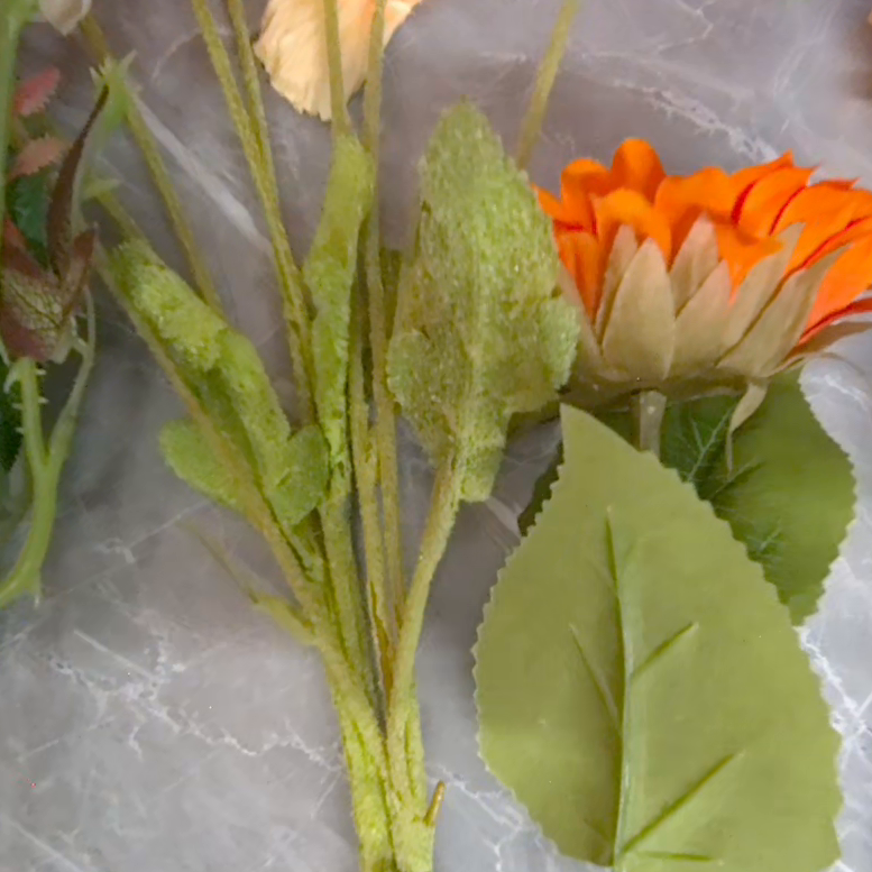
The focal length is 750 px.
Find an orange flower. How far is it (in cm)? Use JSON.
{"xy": [721, 269], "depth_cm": 12.9}
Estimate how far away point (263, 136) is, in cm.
19.1
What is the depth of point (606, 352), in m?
0.140
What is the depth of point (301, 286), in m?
0.182
